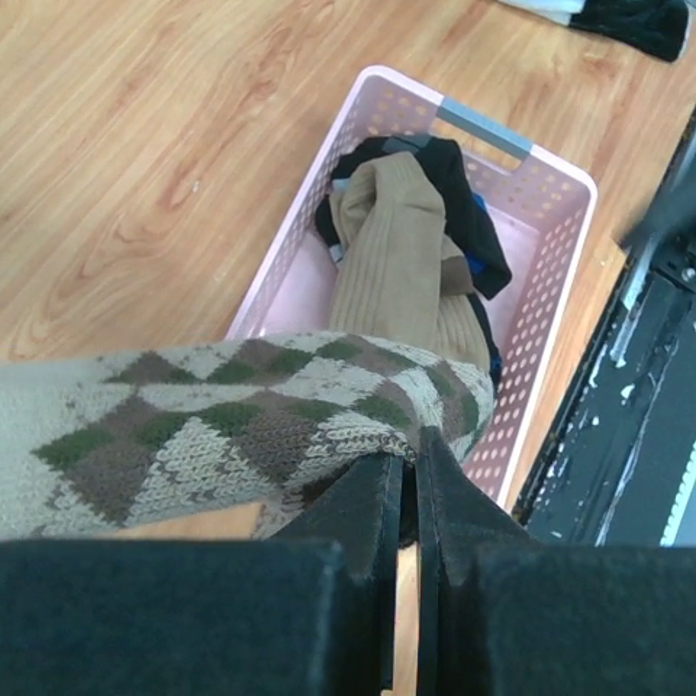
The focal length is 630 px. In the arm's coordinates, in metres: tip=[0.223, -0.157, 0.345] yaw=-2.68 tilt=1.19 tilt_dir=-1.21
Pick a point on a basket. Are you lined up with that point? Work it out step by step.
Basket: at (540, 196)
Going straight down, the gripper lands at: (303, 509)
Error right in the picture ≈ 0.176 m
Error up in the picture ≈ 0.262 m
Picture right, in the arm's axes = (cos(yaw), sin(yaw)) = (cos(-2.68), sin(-2.68)) = (-0.895, -0.445)
Picture up, in the arm's axes = (-sin(yaw), cos(yaw)) = (0.445, -0.895)
Move = error right × picture right + error up × picture up = 0.176 × (-0.895, -0.445) + 0.262 × (0.445, -0.895) = (-0.041, -0.313) m
New position = tip + move = (0.223, -0.157) + (-0.041, -0.313) = (0.182, -0.470) m
Distance to move = √((-0.041)² + (-0.313)²) = 0.316 m
Lined up (within 0.02 m)? 0.316 ≥ 0.02, so no
